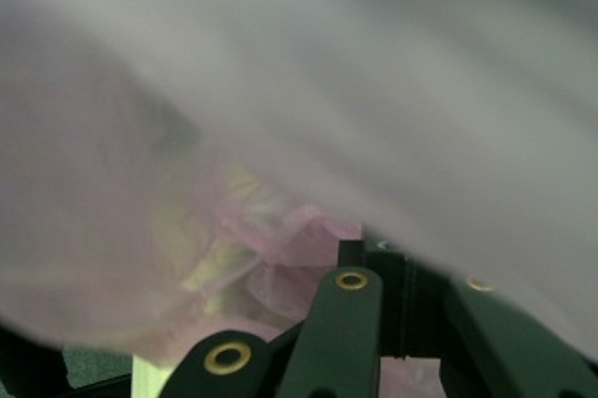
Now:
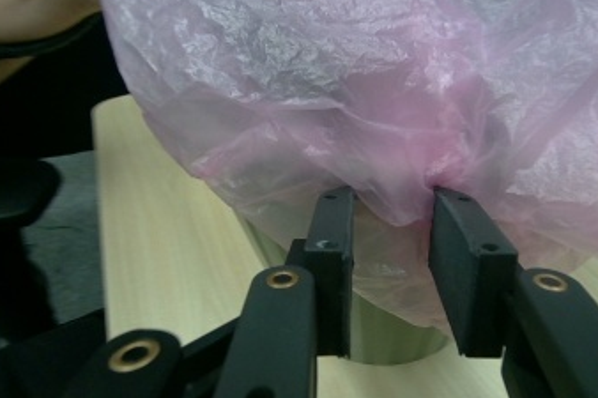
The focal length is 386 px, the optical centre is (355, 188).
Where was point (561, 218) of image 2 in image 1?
out of view
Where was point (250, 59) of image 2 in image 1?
hidden
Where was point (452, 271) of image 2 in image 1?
on the gripper
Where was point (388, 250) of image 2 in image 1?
out of view
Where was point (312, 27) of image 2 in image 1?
hidden
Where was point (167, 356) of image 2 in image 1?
on the gripper
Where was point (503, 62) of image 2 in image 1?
hidden
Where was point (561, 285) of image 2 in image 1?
on the gripper
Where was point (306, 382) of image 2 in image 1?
on the gripper
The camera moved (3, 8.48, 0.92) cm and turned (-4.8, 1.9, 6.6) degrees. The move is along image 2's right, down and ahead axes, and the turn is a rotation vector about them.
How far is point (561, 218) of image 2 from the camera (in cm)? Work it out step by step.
Same point in image 1: out of view, so can't triangulate
Estimated depth ≈ 10.5 cm
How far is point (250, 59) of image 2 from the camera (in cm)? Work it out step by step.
Same point in image 1: hidden, so can't triangulate
Estimated depth ≈ 10.1 cm
